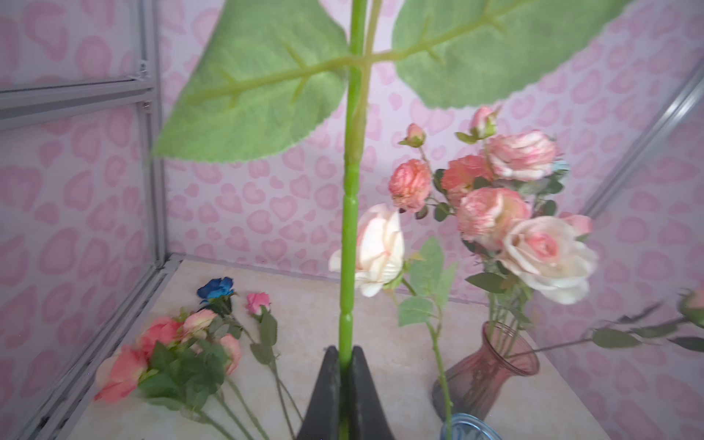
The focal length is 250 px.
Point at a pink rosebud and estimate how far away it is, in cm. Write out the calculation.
Position in the image: (411, 179)
Edges: (391, 177), (430, 191)
Apparent size = √((430 - 391)² + (191 - 177)²) = 41 px
Real size ≈ 6.0 cm
Depth = focal length × real size / apparent size = 250 × 6.0 / 41 = 36.6 cm
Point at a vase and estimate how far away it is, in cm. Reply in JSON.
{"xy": [477, 376], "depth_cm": 46.3}
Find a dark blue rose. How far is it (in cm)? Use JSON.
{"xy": [218, 288], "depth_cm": 55.4}
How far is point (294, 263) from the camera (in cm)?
75.3
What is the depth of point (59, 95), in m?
0.302
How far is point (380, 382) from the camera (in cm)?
54.6
